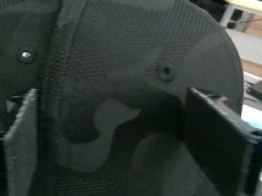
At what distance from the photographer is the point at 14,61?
0.335 feet

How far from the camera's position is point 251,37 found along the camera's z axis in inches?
68.73

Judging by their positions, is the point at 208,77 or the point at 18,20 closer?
the point at 18,20

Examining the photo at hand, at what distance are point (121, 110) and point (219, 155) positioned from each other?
0.043 meters

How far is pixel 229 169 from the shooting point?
0.081 m

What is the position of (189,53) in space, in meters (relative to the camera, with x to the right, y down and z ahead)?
(0.025, -0.020, 0.121)

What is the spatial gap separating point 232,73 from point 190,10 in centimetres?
3.5

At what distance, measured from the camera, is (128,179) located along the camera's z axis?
122mm

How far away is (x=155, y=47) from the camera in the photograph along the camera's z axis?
11.7 centimetres

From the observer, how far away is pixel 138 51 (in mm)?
116

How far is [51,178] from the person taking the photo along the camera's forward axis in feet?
0.343

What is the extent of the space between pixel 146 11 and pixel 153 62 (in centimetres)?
2.3

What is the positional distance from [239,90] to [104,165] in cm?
7.3

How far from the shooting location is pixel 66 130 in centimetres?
10.6

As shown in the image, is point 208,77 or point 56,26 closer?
point 56,26

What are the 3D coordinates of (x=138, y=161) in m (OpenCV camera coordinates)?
(0.003, 0.028, 0.121)

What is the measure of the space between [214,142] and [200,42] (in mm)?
54

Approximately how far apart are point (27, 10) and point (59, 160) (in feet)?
0.206

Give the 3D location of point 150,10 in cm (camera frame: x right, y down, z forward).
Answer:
(0.8, -3.9, 11.9)

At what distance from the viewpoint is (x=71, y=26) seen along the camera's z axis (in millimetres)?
103

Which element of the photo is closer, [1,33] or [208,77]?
[1,33]
